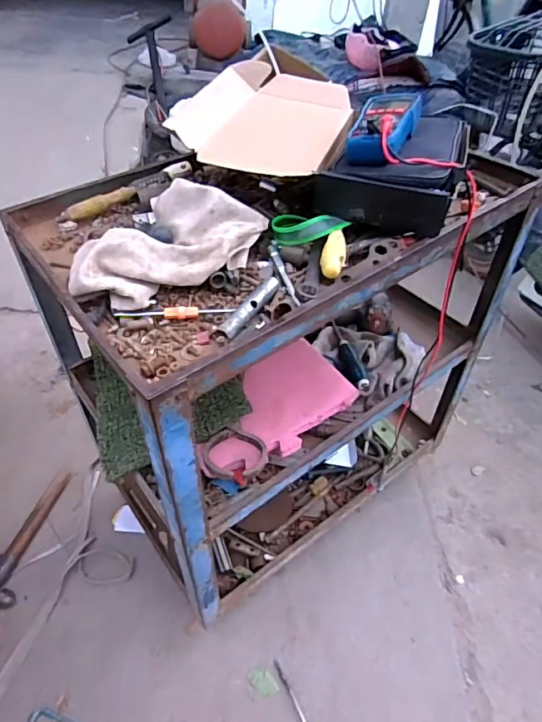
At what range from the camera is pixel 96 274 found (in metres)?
0.527

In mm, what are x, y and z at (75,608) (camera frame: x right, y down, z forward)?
(-371, 468, 943)

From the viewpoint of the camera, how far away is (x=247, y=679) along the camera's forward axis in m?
0.890

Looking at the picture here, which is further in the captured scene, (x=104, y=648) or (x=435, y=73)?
(x=435, y=73)

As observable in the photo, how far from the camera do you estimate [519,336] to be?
1478 millimetres

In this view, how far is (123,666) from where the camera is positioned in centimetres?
89.2

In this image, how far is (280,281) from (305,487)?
1.962 ft

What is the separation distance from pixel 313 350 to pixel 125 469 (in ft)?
1.173

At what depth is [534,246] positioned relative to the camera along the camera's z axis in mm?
1460

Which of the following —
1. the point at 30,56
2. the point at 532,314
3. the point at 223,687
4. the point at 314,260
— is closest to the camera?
the point at 314,260

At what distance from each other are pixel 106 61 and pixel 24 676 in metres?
2.269

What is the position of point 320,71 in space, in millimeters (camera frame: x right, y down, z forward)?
(186, -1103, 1897)

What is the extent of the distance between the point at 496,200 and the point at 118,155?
1.550 m

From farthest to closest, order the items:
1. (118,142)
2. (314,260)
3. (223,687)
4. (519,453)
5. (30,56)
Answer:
(30,56) > (118,142) > (519,453) > (223,687) > (314,260)

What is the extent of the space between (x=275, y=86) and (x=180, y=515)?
0.624 meters

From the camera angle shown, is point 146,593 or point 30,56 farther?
point 30,56

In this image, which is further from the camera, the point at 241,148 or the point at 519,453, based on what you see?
the point at 519,453

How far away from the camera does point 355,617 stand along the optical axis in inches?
38.23

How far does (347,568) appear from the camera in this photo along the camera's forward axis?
105.1 cm

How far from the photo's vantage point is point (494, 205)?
0.660 metres

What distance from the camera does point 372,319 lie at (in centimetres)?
92.7

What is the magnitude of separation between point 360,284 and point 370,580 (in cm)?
71.9

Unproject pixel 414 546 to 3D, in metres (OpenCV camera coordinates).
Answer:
(0.304, 0.394, 1.082)
